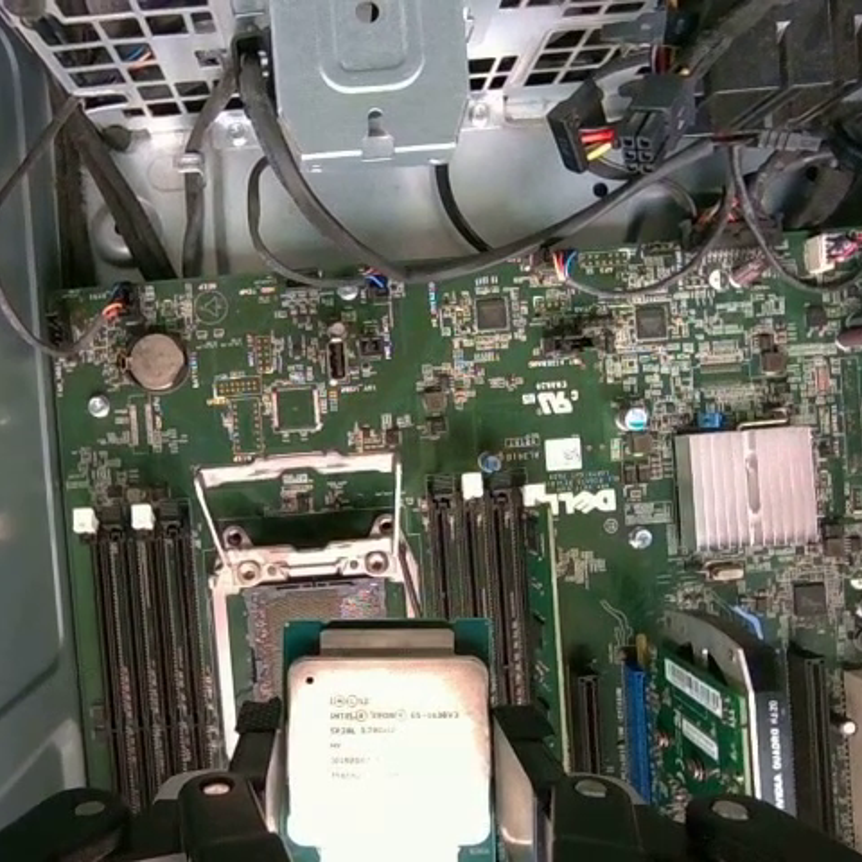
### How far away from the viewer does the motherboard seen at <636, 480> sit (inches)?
10.2 in

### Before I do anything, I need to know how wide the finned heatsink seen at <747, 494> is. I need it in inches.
1.8 in

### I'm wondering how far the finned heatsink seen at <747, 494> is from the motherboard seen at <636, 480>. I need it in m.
0.038 m

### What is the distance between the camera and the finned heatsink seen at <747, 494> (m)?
0.250 m

